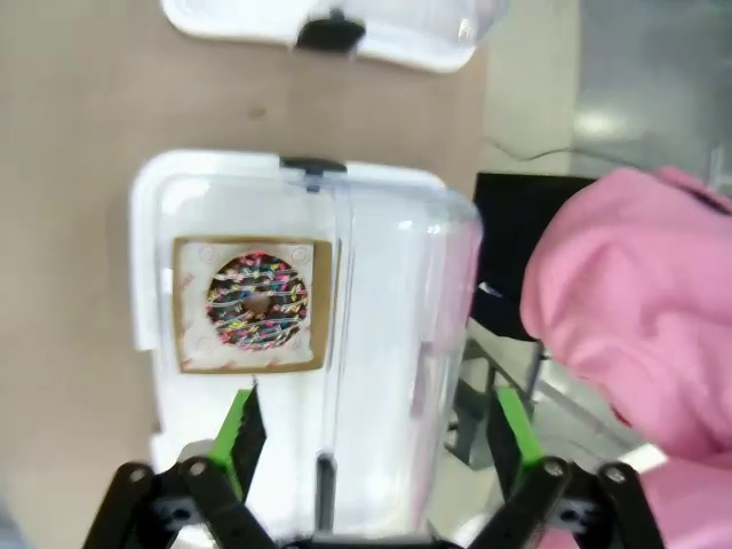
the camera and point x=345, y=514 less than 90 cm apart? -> Yep.
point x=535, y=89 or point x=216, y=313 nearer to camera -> Point x=216, y=313.
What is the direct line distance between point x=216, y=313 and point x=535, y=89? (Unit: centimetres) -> ~160.2 cm.
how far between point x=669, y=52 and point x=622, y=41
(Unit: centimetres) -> ~52.5 cm.
